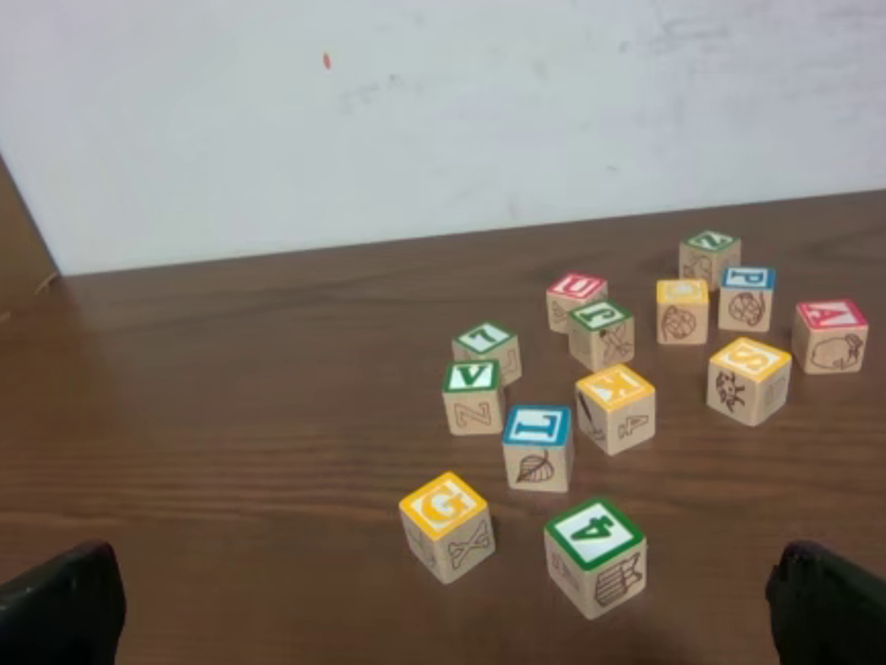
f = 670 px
| distance, fingertips to the yellow-topped cube at (751,365) (millimeters) | 289 |
| depth of the green-lettered cube at (596,547) (millimeters) | 259 |
| the green-lettered cube at (596,547) lateral displacement (millimeters) | right 61 |
